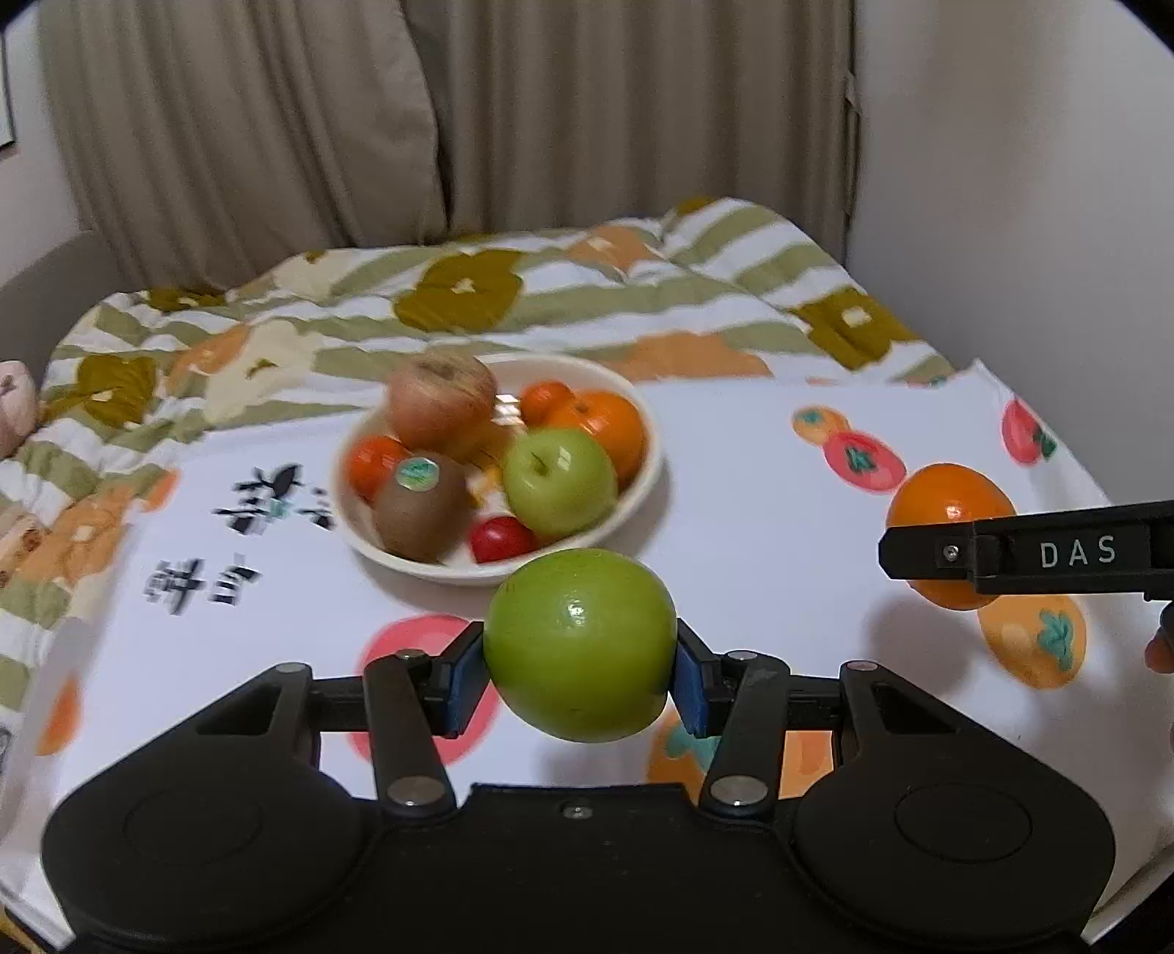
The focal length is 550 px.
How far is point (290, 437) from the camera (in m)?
0.392
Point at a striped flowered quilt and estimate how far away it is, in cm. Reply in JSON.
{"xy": [514, 294], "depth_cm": 85.6}
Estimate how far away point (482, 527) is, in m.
0.265
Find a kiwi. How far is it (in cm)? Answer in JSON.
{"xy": [419, 507], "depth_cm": 26.9}
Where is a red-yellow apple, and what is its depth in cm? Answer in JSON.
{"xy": [441, 401], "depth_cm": 29.7}
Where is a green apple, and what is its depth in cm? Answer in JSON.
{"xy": [580, 646], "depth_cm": 11.7}
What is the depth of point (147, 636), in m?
0.258
